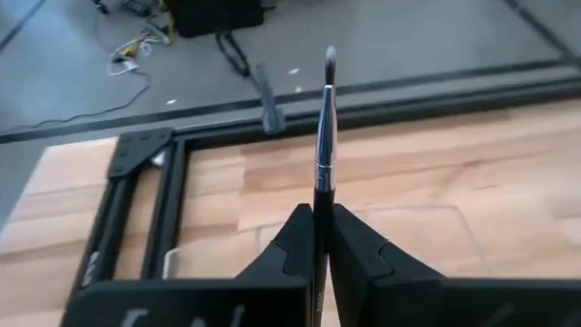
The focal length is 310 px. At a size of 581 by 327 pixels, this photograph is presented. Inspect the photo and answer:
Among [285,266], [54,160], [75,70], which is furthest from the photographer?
[75,70]

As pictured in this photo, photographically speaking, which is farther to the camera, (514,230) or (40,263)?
(40,263)

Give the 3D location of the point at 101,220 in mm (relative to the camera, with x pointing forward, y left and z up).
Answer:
(286, 176, -53)

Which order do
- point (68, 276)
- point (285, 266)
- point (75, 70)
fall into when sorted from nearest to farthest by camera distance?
point (285, 266) → point (68, 276) → point (75, 70)

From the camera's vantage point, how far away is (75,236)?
0.985ft

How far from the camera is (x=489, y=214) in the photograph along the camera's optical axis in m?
0.261

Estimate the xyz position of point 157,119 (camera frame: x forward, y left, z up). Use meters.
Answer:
(1.698, 0.729, 0.240)

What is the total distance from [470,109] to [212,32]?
2.189m

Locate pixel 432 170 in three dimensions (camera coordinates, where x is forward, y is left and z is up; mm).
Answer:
(295, -137, -6)

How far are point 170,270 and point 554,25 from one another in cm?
247.9

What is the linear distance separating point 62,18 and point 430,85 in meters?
2.941

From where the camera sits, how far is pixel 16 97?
198.7cm

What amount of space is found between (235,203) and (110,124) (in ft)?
5.689

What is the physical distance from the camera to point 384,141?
1.054 feet

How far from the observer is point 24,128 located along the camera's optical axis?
1.791 m

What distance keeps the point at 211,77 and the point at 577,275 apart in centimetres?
188.8

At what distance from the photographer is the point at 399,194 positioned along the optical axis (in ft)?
0.924

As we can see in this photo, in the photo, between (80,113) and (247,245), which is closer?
(247,245)

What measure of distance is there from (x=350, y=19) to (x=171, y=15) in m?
1.205

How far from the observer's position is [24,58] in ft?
7.436

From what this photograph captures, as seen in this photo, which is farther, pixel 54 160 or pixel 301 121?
pixel 54 160

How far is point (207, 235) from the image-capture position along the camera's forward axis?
28.3cm

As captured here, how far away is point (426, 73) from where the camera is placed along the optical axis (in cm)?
169.3
